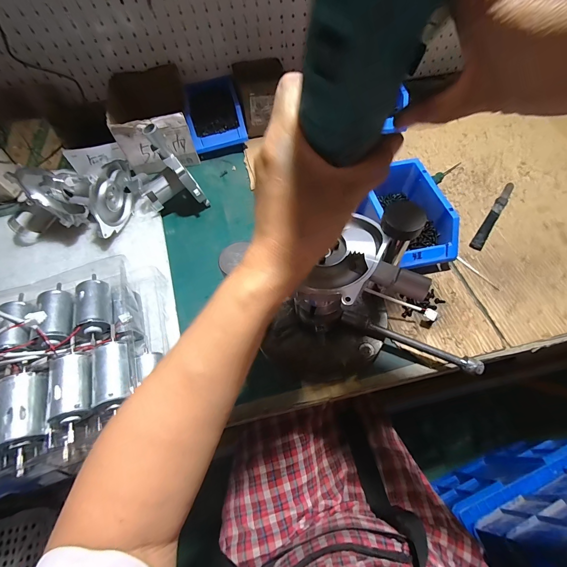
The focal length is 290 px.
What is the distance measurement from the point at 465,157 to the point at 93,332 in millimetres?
733

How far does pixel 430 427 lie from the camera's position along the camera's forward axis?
1.032 meters

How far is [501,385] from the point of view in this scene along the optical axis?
1043 millimetres

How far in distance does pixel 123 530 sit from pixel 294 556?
0.886 feet

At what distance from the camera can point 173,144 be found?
23.11 inches

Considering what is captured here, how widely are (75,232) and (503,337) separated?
0.732 meters

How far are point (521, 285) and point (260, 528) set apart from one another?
52.3cm

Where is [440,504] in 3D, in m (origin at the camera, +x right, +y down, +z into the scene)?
(0.260, 0.366, 0.486)

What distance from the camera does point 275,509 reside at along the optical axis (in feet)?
1.330

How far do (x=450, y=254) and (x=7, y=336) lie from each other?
24.39 inches

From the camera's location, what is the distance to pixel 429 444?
100.6 cm

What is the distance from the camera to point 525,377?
104.1 cm

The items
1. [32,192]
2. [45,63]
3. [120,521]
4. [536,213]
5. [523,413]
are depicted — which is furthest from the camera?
[523,413]

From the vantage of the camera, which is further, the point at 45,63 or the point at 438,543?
the point at 45,63

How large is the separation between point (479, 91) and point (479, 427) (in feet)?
3.846

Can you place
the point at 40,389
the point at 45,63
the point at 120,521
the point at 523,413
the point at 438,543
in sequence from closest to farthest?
the point at 120,521 → the point at 40,389 → the point at 438,543 → the point at 45,63 → the point at 523,413

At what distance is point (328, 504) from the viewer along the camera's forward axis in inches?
17.08

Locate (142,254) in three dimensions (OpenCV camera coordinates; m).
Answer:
(-0.245, -0.050, 0.509)

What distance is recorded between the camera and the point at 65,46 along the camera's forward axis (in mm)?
581

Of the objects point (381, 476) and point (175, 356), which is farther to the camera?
point (381, 476)

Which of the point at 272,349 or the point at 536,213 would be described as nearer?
the point at 272,349

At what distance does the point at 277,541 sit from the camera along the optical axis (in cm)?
38.8

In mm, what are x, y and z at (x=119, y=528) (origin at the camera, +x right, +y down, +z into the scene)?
(-98, 147, 176)
